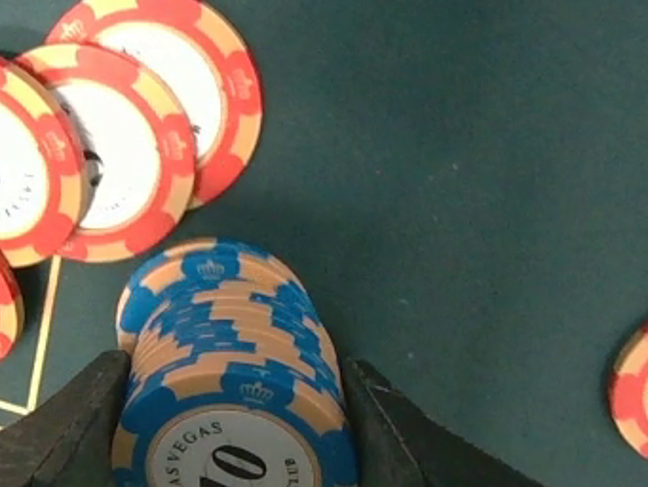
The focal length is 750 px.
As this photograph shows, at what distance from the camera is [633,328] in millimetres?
148

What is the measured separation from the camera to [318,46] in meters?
0.127

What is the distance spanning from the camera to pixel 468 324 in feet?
0.486

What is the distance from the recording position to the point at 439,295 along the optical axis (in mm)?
146

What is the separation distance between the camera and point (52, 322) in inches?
5.85

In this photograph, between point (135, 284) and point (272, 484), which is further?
point (135, 284)

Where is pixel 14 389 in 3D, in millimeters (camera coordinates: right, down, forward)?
(-67, 32, 156)

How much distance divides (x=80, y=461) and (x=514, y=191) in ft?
0.284

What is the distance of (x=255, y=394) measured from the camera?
10.8cm

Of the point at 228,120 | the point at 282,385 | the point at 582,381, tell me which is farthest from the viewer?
the point at 582,381

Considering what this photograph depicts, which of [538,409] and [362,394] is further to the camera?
[538,409]

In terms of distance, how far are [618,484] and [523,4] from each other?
103 mm

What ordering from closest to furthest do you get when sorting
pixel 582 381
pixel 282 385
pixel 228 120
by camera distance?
pixel 282 385 < pixel 228 120 < pixel 582 381

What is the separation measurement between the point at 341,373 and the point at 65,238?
5.7 centimetres

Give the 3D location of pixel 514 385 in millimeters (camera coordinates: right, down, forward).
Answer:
(38, 29, 154)

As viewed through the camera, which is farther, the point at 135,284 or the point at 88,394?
the point at 135,284

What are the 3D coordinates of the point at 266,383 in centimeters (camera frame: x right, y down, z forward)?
(-0.8, 2.0, 10.7)

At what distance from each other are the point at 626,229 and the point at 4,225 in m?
0.111

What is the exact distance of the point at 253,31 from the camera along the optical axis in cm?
12.6

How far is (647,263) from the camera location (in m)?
0.142

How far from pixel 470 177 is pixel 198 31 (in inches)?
2.10

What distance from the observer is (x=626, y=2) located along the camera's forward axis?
12.4 cm

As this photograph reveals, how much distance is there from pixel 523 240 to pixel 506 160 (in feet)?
0.052
